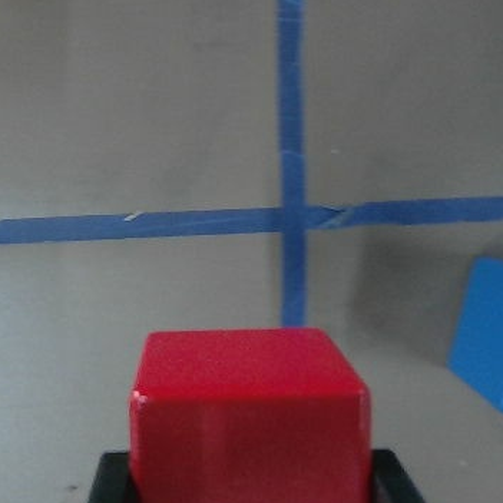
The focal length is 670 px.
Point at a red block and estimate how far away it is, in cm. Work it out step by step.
Position in the image: (252, 457)
Edges: (131, 459), (369, 459)
Apparent size = 369 - 131 = 238 px
Real size ~ 5.1 cm
Distance = focal length * real size / apparent size = 670 * 5.1 / 238 = 14.4 cm
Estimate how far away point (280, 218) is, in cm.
26.5
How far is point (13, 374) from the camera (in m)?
0.271
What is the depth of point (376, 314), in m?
0.271
